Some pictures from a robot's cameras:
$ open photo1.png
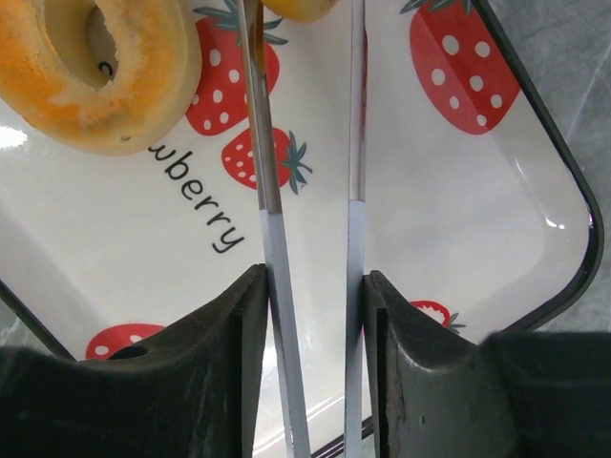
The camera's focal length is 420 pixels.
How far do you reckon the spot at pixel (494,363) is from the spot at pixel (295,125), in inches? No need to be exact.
7 inches.
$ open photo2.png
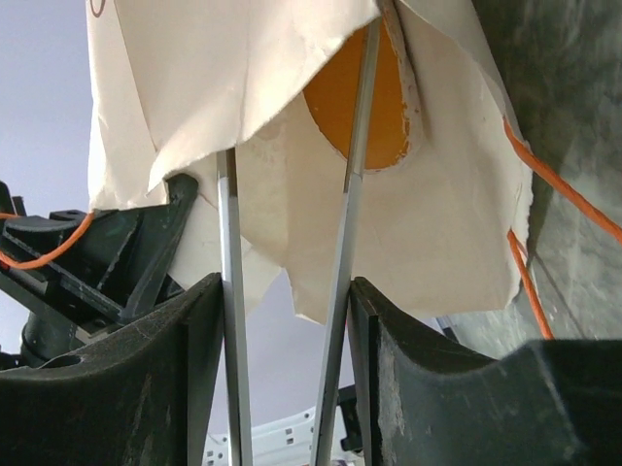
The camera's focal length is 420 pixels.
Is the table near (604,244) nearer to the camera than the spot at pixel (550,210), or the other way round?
The table near (604,244).
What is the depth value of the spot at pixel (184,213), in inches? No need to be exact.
9 inches.
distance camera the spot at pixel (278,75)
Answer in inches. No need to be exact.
4 inches.
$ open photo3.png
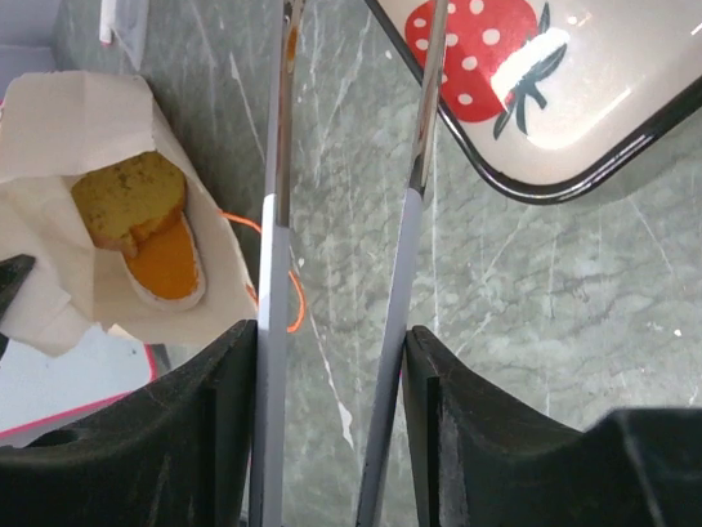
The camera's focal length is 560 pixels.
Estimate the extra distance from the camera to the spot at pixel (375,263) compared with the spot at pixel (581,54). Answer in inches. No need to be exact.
5 inches.
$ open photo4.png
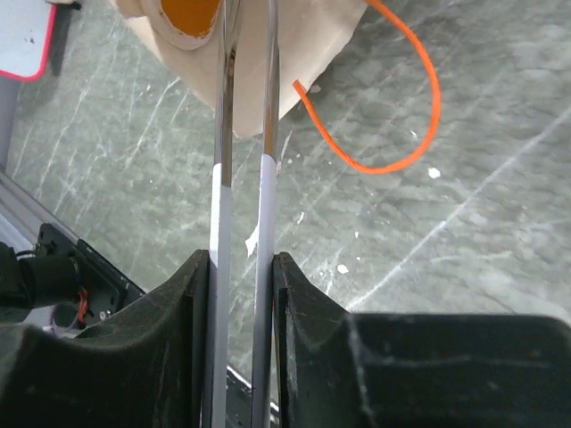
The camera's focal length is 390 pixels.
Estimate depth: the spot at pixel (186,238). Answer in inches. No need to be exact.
15 inches.
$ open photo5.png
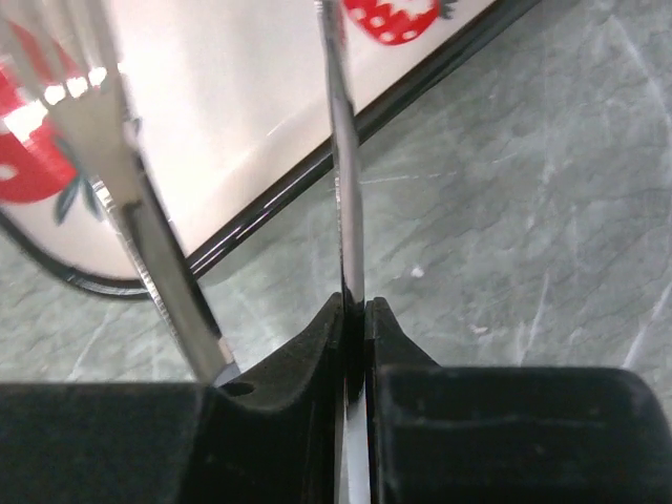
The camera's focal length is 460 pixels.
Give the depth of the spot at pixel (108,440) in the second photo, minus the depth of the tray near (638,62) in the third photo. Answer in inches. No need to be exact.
-6 inches.
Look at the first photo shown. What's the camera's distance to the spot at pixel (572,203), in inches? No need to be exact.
8 inches.
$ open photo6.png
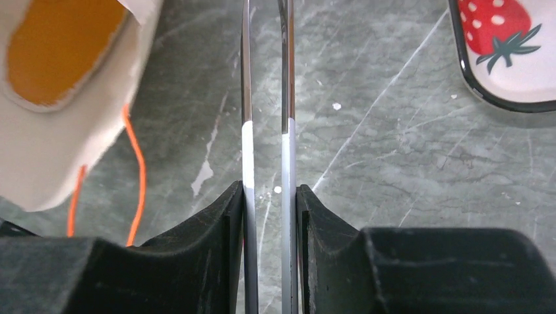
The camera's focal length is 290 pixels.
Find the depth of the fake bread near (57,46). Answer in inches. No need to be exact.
10 inches.
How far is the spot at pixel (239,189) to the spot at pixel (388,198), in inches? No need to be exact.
6 inches.
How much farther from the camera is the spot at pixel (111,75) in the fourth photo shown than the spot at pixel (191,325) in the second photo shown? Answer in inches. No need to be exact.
14 inches.
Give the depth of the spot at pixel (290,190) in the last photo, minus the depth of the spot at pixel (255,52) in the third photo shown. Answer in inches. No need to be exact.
-11 inches.
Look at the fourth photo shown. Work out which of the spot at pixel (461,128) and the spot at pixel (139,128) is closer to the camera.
The spot at pixel (461,128).
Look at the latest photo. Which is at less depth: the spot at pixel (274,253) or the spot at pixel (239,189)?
The spot at pixel (239,189).
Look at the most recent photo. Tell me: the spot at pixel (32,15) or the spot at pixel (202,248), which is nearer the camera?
The spot at pixel (202,248).
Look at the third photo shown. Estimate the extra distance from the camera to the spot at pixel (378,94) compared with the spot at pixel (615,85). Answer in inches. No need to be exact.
4 inches.
